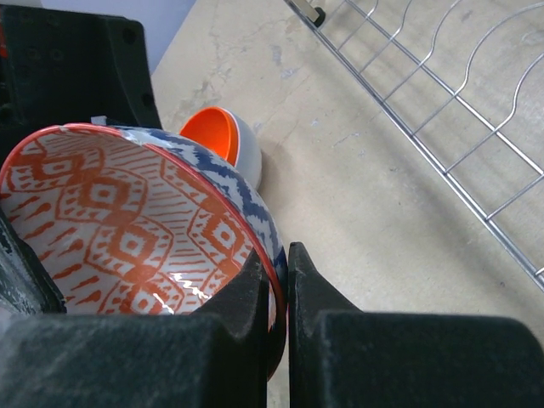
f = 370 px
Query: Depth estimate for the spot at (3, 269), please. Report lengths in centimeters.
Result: The depth is 12.8 centimeters.
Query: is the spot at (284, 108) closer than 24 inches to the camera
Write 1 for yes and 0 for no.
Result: 1
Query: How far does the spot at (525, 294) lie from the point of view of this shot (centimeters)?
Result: I'd estimate 21.9 centimeters.
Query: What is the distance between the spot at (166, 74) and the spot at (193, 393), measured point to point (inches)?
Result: Roughly 26.5 inches.
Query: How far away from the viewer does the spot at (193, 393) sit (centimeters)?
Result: 3.0 centimeters.
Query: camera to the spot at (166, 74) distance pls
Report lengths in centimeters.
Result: Approximately 63.7 centimeters.
